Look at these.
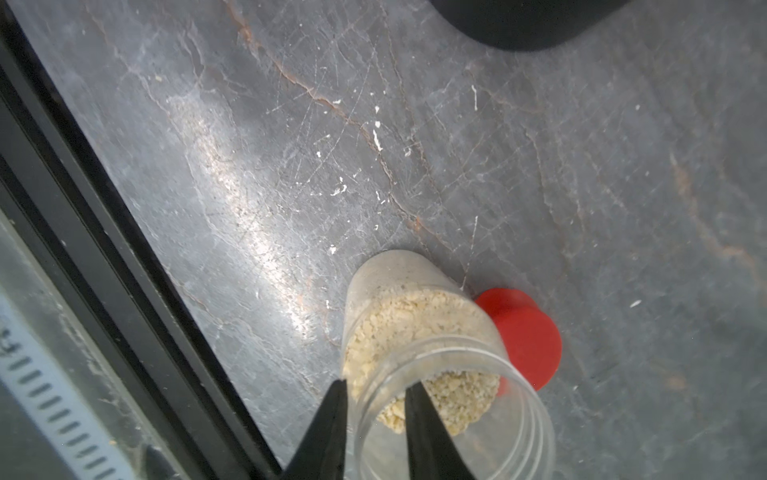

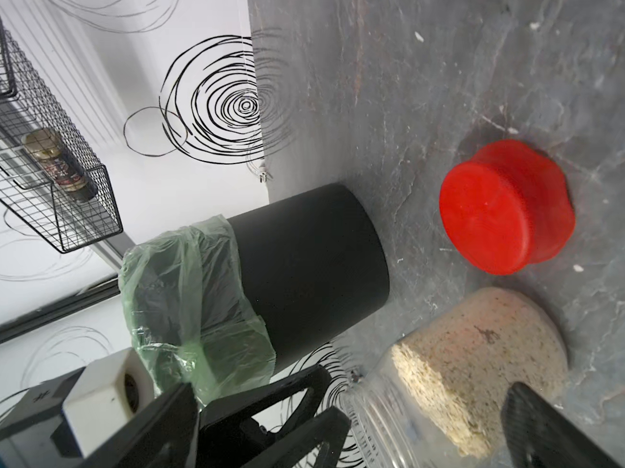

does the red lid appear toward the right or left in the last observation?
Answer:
right
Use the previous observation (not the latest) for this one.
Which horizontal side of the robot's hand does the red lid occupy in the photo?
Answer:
right
